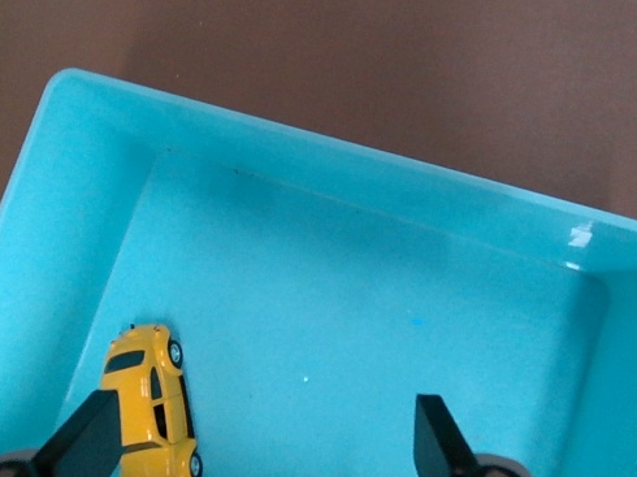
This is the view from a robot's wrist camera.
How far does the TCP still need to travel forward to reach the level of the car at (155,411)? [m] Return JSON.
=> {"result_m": 0.121}
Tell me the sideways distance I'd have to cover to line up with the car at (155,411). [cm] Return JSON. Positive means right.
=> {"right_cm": -7.5}
